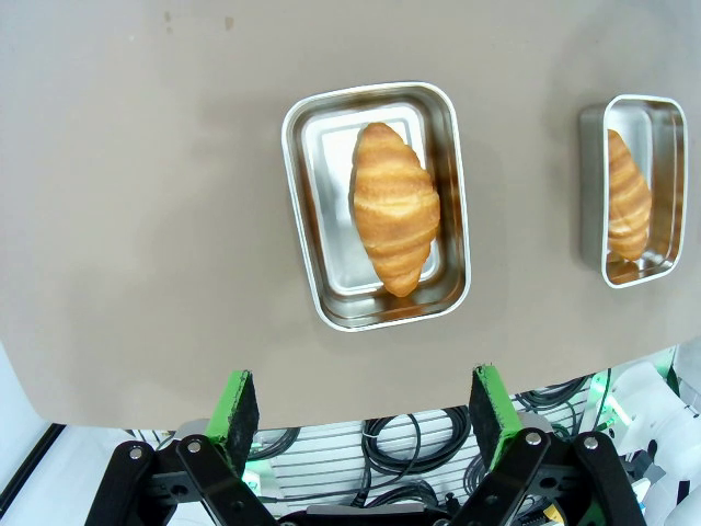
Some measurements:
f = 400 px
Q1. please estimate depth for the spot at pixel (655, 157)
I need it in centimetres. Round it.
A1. 33 cm

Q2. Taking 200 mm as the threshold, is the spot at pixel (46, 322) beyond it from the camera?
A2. Yes

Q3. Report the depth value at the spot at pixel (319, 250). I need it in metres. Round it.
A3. 0.34 m

